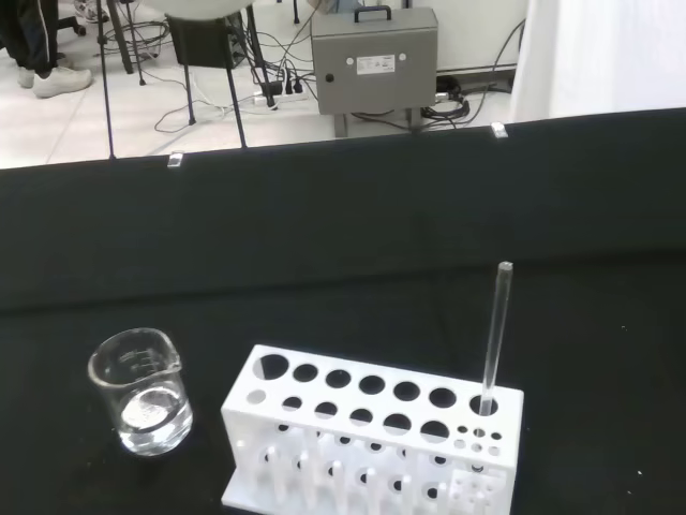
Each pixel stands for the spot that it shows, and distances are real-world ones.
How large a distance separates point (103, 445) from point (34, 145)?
2.36 metres

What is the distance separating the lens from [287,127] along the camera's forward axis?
8.623ft

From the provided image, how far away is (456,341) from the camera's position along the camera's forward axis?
0.68m

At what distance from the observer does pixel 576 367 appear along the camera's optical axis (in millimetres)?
642

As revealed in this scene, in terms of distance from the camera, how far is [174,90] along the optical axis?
294.8cm

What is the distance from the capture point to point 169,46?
11.067 ft

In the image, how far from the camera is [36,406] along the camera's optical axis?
2.125ft

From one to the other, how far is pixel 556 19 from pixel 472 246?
97.2 cm

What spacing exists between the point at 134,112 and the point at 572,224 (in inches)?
94.21

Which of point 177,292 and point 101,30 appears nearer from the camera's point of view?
point 177,292

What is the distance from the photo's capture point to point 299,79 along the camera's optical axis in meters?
2.83

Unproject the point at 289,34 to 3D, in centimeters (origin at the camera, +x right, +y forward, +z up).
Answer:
(-25.1, 293.6, 99.9)

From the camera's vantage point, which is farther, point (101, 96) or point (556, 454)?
point (101, 96)

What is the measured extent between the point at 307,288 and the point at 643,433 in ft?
1.23

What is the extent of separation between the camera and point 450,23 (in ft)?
8.43

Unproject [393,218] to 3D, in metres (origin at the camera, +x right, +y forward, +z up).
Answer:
(0.062, 0.854, 0.053)

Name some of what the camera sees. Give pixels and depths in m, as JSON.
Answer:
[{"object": "grey box", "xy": [373, 60], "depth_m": 2.359}, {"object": "rack", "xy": [369, 440], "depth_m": 0.489}, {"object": "rod", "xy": [494, 337], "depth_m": 0.430}]

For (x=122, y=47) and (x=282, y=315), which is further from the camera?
(x=122, y=47)
